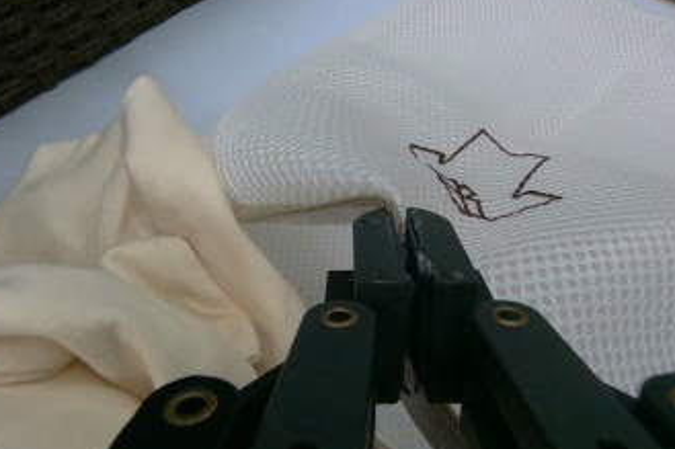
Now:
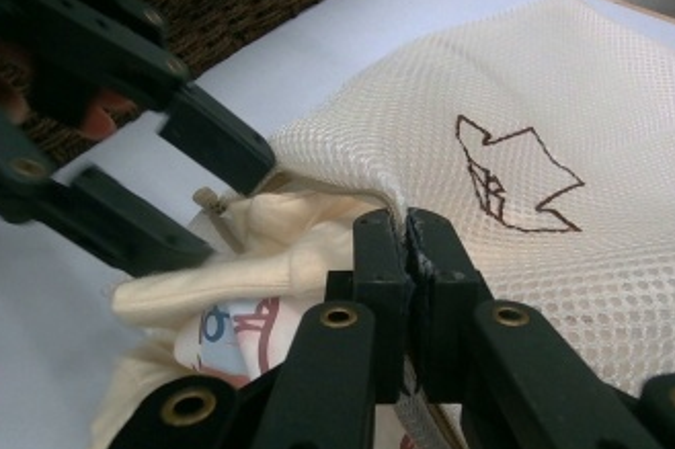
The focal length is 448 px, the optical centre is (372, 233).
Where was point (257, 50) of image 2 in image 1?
[197, 15]
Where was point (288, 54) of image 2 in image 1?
[232, 20]
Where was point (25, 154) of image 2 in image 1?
out of view
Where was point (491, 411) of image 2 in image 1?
on the gripper
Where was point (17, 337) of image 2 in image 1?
out of view
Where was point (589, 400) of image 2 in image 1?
on the gripper
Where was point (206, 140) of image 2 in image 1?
moved
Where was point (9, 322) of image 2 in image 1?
out of view
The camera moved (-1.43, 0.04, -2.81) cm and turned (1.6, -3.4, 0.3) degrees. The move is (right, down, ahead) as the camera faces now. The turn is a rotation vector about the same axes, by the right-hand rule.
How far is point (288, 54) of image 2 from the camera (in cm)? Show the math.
In image 1: (232, 20)
Lens distortion: small
Without the rotation = (232, 20) rotated by (-1.6, 3.4, -0.3) degrees = (261, 39)
Disparity in x = 261 - 288 = -27 px
Pixels from centre = 261 - 372 = -111 px
Depth = (focal length * move right - pixels from centre * move ahead) / disparity = (448 * (-1.43) - (-111) * (-2.81)) / (-27) = (-640.64 - 311.91) / (-27) = -952.55 / (-27) = 35.3 cm
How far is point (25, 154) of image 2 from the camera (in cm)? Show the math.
In image 1: out of view, so can't triangulate
Estimated depth: about 11.7 cm
